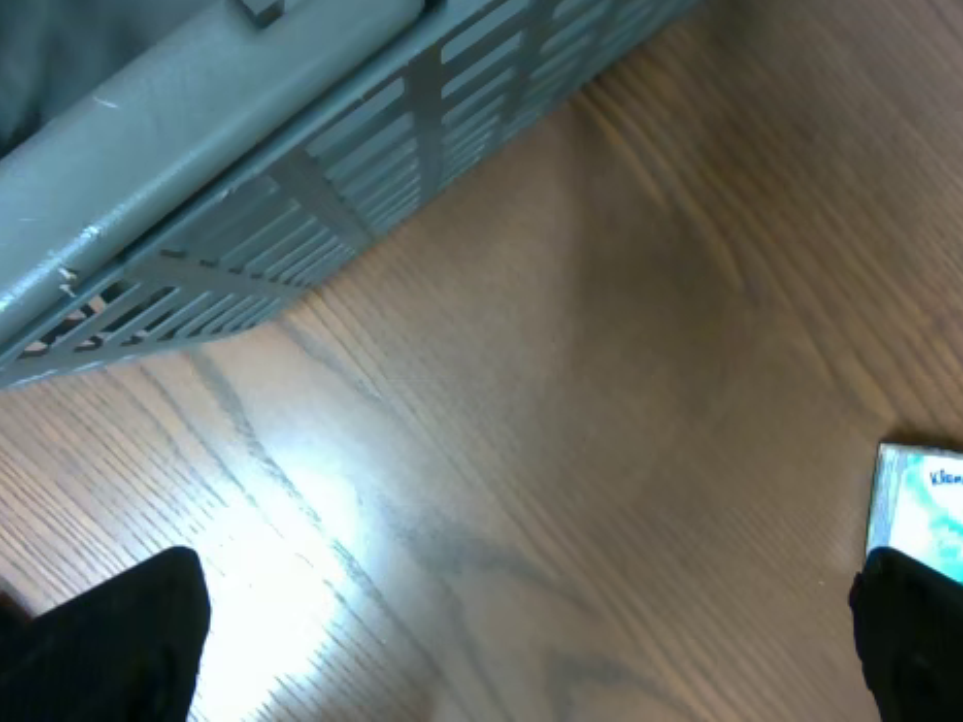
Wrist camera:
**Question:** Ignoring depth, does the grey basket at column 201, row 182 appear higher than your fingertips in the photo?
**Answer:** yes

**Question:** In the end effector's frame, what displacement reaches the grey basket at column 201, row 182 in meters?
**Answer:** 0.056 to the left, 0.048 up, 0.047 forward

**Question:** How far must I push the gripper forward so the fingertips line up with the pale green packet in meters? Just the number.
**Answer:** 0.210

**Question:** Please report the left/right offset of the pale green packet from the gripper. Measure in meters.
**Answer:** 0.209 to the right

